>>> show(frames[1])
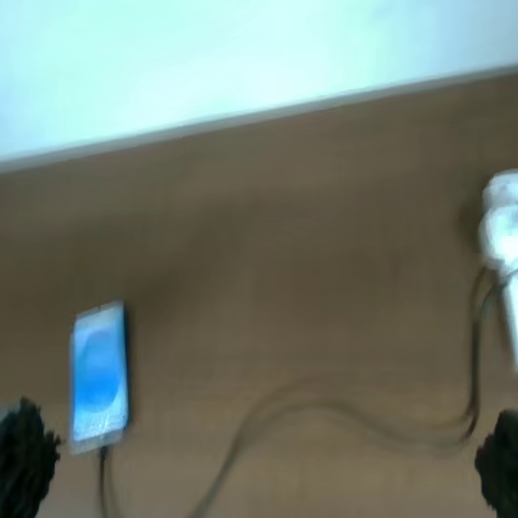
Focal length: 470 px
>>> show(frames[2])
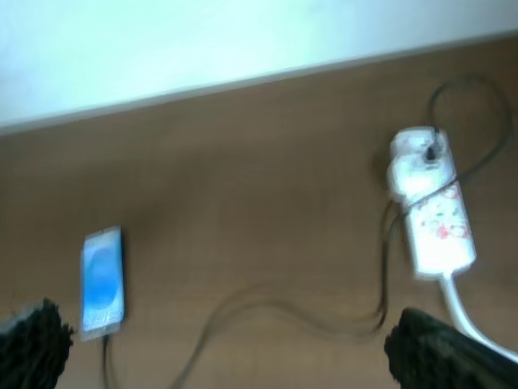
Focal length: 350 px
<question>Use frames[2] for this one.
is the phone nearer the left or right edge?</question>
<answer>Left.</answer>
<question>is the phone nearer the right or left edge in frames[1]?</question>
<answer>Left.</answer>
